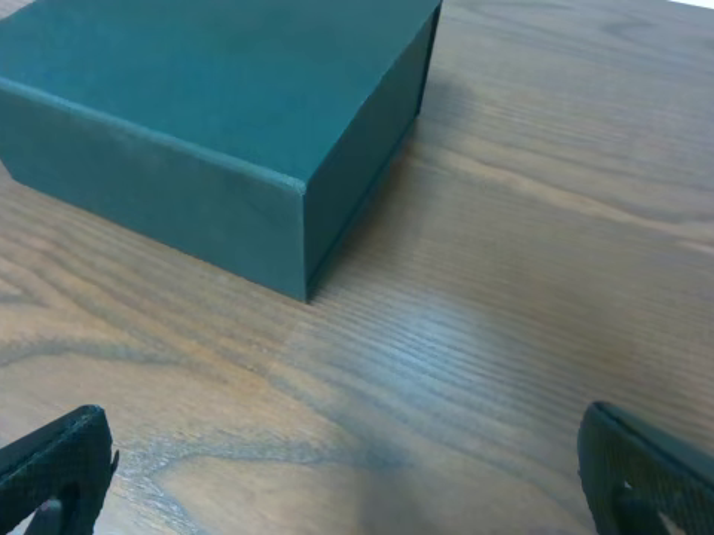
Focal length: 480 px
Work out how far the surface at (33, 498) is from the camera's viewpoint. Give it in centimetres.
7cm.
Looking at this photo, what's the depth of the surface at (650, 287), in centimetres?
27cm.
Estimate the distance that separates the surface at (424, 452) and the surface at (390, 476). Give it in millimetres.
18mm.
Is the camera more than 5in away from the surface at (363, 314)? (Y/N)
Y.
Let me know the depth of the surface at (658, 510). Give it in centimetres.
7cm.
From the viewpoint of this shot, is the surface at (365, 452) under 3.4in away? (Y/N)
N.
